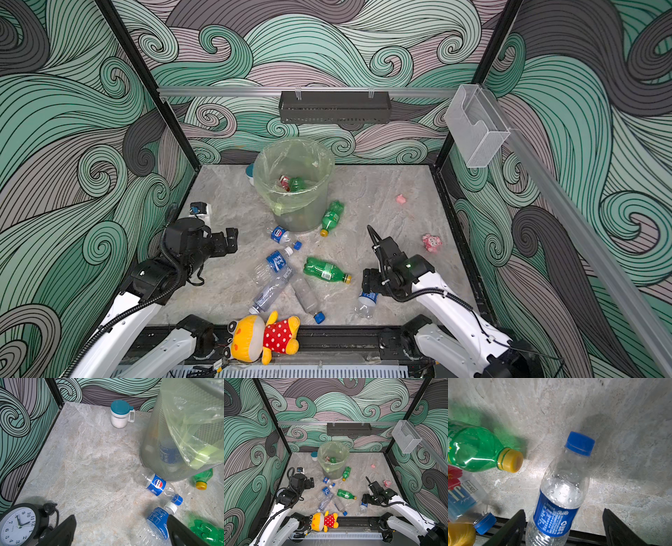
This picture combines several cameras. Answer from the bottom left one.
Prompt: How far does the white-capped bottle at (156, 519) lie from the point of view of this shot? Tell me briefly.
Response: Roughly 25.3 cm from the viewpoint.

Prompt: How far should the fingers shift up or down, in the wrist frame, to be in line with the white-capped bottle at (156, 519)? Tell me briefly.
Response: It's 14.9 cm down.

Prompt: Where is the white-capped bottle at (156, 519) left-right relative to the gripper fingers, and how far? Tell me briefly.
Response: From here, 9.6 cm right.

